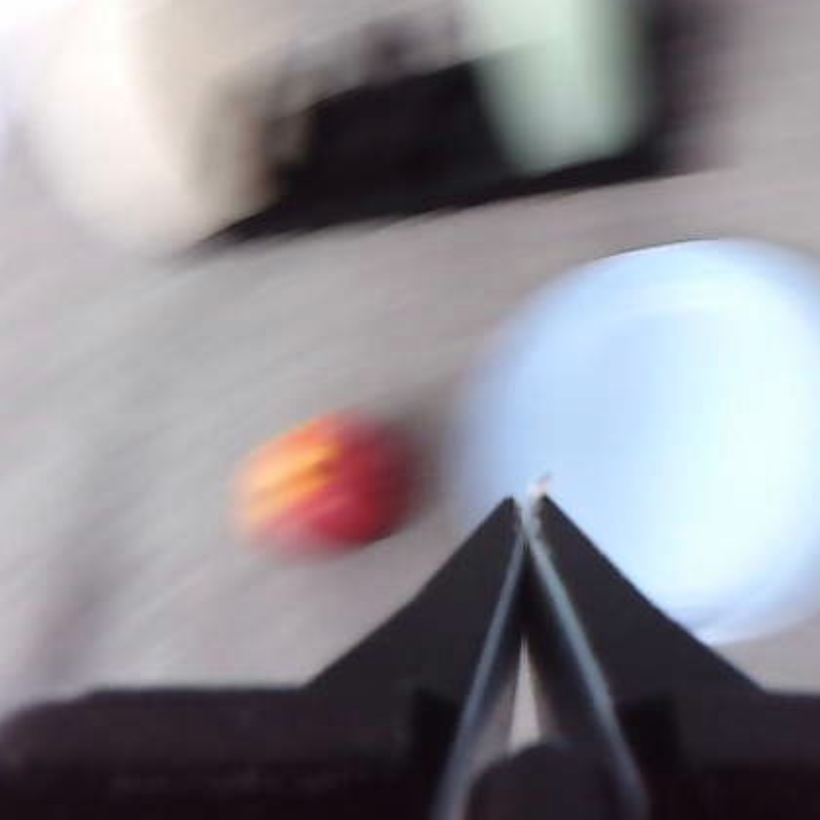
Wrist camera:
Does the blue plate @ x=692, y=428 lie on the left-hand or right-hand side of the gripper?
Right

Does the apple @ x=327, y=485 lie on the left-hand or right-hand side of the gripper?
Left

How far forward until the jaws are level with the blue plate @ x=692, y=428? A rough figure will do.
27 cm

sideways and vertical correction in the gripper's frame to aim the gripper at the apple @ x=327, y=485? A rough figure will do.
Left by 10 cm / down by 16 cm

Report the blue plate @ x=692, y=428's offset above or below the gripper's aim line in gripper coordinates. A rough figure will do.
Down by 12 cm

